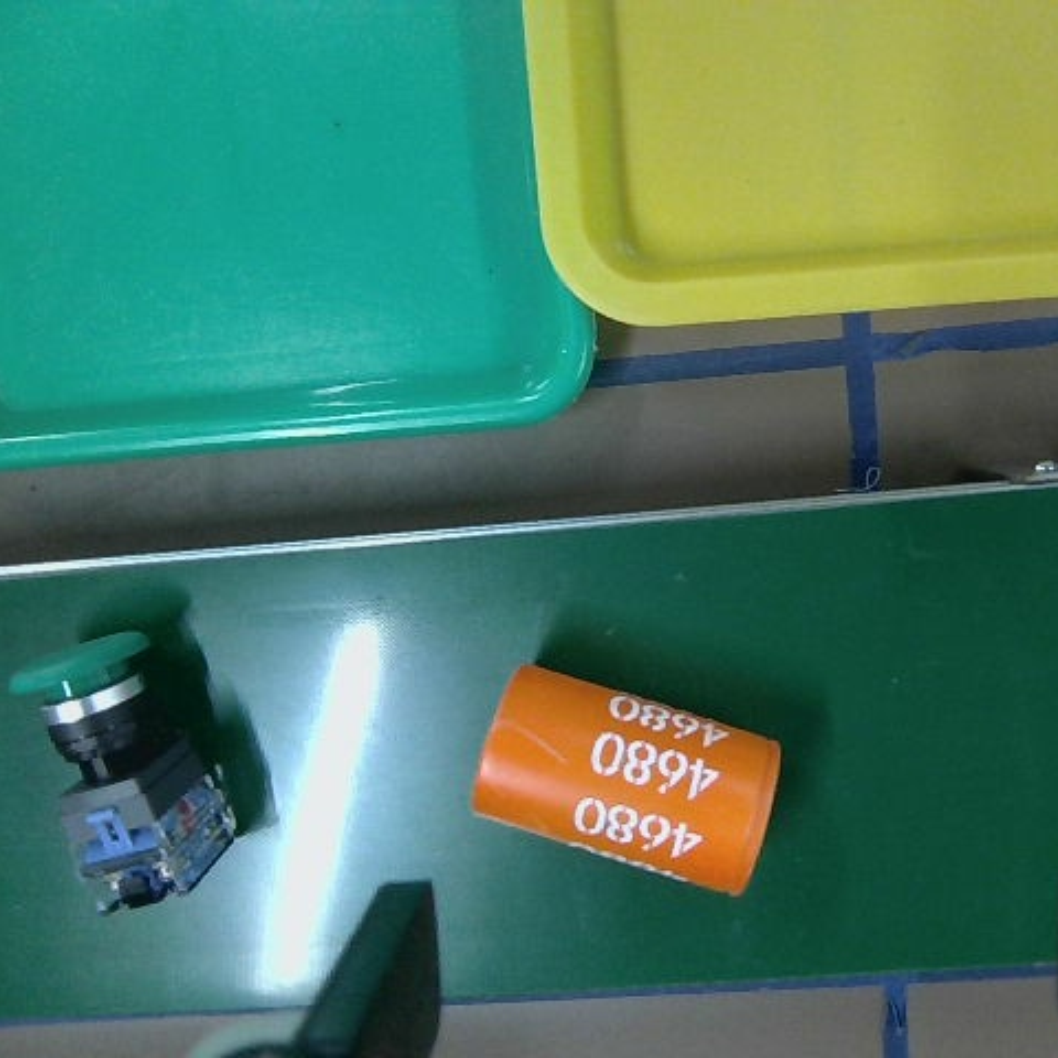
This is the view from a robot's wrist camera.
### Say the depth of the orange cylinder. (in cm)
Roughly 28.6 cm

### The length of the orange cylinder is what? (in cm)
Roughly 8.2 cm

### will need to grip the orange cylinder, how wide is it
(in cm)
Roughly 4.6 cm

